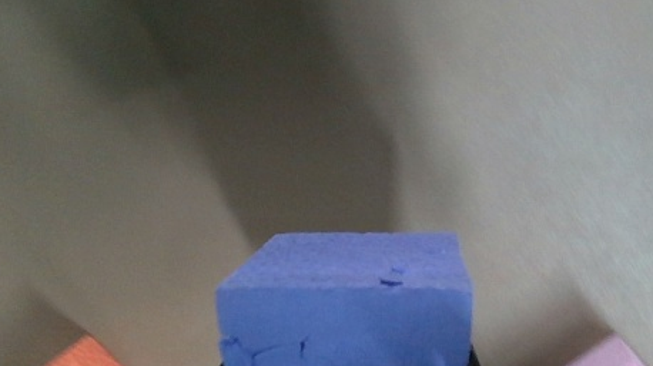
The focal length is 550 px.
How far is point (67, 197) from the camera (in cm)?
25.4
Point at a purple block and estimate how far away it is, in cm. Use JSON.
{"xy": [345, 328], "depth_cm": 11.9}
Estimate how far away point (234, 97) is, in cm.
23.7
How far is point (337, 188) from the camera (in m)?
0.24
